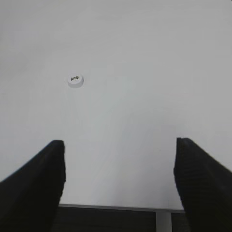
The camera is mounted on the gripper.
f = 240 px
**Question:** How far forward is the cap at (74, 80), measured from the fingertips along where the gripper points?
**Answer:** 32.6 cm or so.

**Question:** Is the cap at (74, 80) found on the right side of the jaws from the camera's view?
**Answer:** No.

